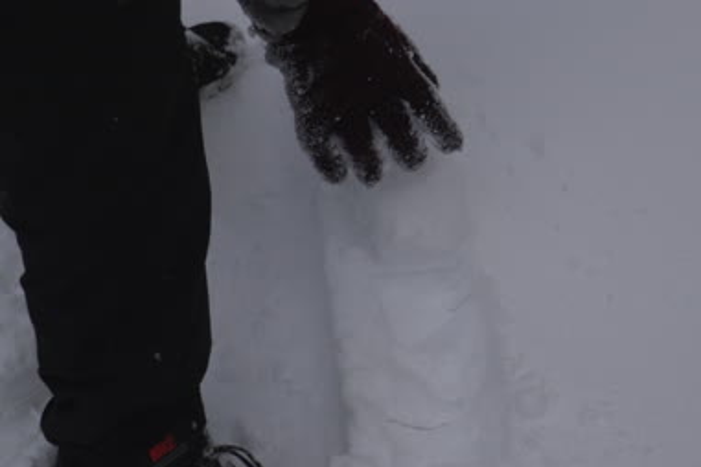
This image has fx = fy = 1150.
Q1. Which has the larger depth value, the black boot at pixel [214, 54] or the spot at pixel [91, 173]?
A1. The black boot at pixel [214, 54], I'd say.

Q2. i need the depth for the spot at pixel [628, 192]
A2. 5.3 ft, roughly.

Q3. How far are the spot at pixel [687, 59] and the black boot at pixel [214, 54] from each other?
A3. Looks like 2.3 ft.

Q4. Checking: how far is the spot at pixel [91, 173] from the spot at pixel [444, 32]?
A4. The distance is about 2.3 ft.

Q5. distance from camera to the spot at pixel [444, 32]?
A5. Roughly 5.8 ft from the viewpoint.

